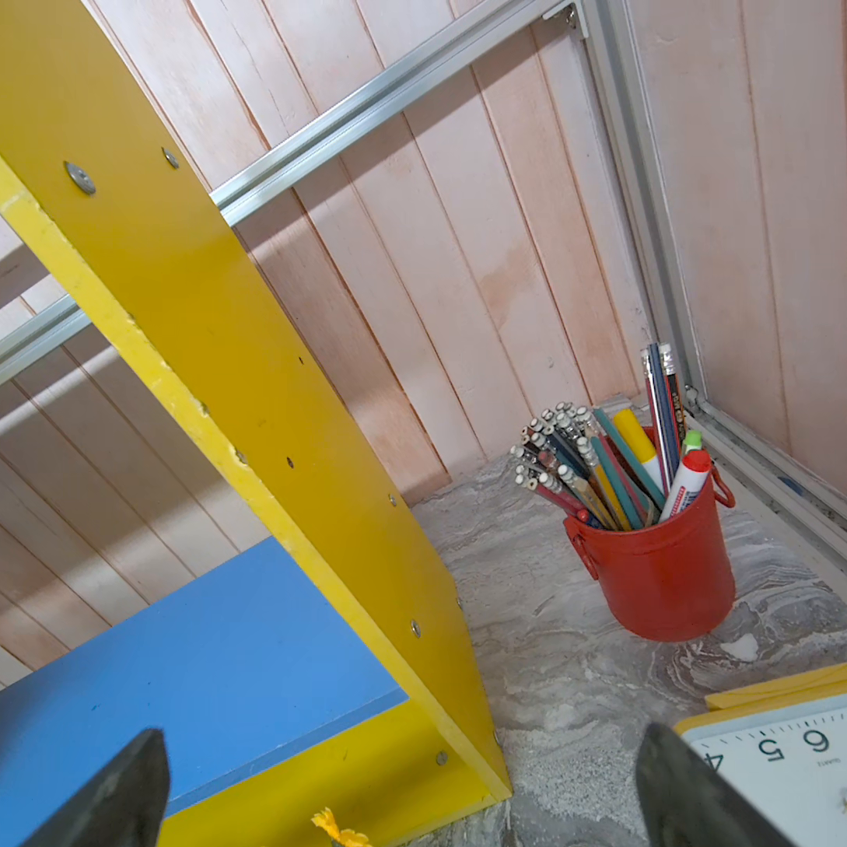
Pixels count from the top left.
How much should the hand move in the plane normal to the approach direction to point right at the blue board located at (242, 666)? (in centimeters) Left 12.2cm and down 20.6cm.
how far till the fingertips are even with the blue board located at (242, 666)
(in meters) Roughly 0.213m.
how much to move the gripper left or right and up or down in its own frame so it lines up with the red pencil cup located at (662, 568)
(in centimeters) Right 16.6cm and down 12.5cm.
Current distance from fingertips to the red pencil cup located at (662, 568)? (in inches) Roughly 11.8in.
